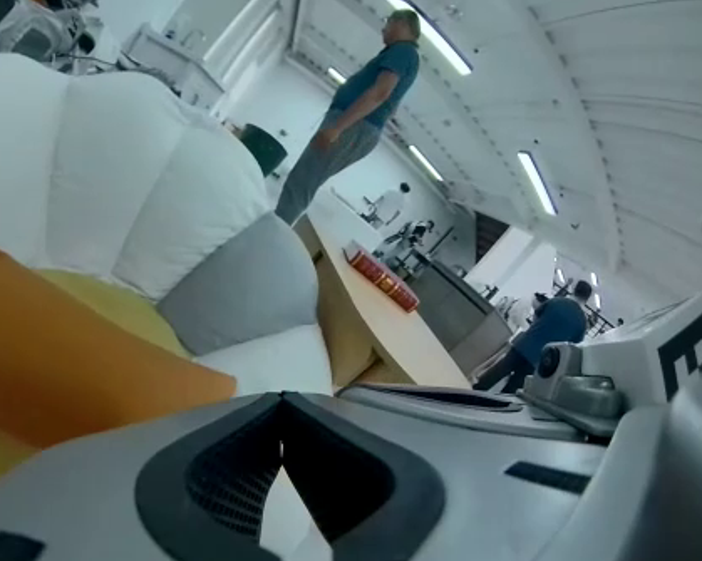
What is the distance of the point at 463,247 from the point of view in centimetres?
567.8

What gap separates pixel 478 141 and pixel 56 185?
470.9 centimetres

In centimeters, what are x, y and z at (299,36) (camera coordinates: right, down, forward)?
(-66.9, -454.0, 346.5)

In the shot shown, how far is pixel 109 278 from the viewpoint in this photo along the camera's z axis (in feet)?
1.053

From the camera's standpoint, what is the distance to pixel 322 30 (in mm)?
3335

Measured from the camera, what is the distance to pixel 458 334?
1.821m

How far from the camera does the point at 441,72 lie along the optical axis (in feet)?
9.609

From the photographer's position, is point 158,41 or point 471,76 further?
point 471,76

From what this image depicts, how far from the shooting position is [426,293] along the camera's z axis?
2211 mm

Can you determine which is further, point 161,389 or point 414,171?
point 414,171

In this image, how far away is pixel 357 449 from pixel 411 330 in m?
0.649

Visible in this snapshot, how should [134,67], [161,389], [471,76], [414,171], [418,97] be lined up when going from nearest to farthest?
1. [161,389]
2. [134,67]
3. [471,76]
4. [418,97]
5. [414,171]

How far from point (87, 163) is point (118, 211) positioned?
0.316 feet

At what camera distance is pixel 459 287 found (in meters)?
1.997

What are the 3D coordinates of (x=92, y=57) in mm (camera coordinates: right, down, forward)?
(-708, -673, 325)

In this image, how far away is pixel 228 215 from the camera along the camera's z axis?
1.434ft

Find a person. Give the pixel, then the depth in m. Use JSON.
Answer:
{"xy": [354, 111], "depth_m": 1.119}

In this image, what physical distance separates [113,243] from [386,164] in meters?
5.114
